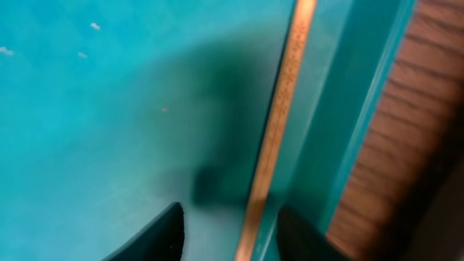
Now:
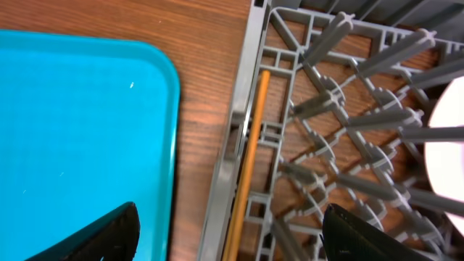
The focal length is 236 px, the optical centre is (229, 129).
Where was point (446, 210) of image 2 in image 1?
out of view
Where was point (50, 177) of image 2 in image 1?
[64, 44]
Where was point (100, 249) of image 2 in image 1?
on the gripper
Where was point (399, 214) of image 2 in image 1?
out of view
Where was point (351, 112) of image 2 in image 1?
out of view
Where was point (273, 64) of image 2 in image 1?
out of view
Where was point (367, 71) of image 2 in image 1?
out of view
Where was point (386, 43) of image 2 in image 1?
out of view
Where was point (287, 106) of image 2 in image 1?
out of view
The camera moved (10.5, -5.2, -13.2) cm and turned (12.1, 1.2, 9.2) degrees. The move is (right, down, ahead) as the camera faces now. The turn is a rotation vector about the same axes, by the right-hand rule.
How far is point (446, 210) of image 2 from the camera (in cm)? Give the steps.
Match in image 1: out of view, so can't triangulate
Depth ~ 16.4 cm
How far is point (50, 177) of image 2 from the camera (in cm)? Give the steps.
Match in image 1: (64, 44)
Lens distortion: small
Corrected for the turn = (64, 44) rotated by (-12.1, -1.2, -9.2) degrees = (56, 123)
Parallax in y = 123 - 177 = -54 px
Pixels from centre = 123 - 129 = -6 px
Depth = (focal length * move down - pixels from centre * move ahead) / parallax = (236 * (-5.2) - (-6) * (-13.2)) / (-54) = (-1227.2 - 79.2) / (-54) = -1306.4 / (-54) = 24.2 cm
